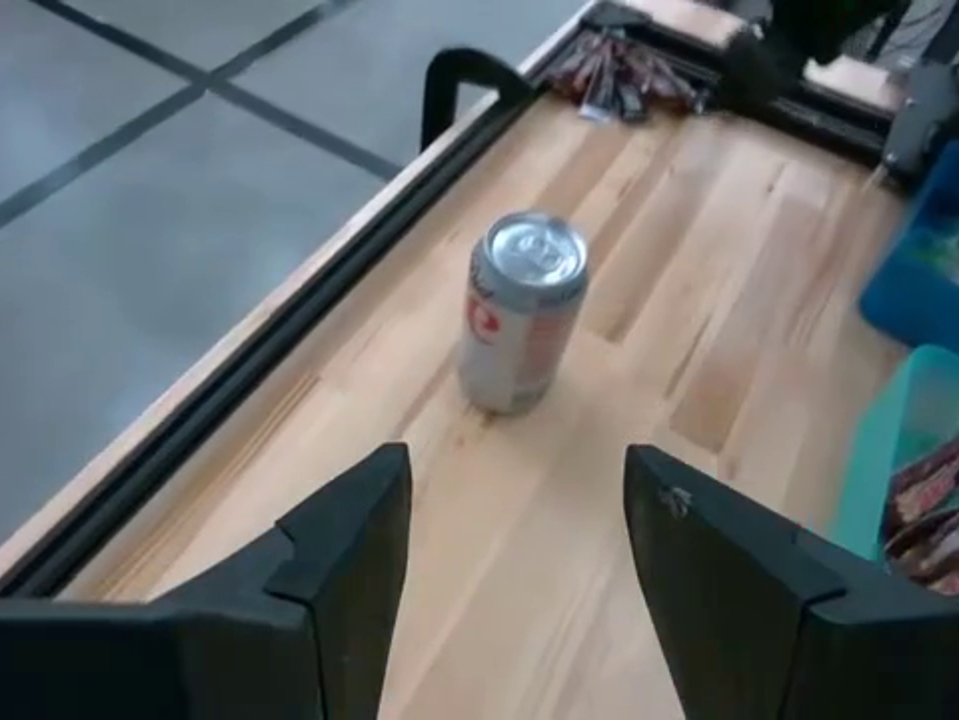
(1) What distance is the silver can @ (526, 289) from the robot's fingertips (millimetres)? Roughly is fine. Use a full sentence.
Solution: The distance separating the silver can @ (526, 289) from the fingertips is 227 millimeters.
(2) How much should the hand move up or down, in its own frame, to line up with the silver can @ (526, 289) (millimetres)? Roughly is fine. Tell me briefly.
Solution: Move the gripper 20 millimeters down.
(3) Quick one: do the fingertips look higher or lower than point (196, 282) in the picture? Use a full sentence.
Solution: The fingertips are lower in the picture.
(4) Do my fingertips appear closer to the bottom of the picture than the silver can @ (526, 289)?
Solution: Yes.
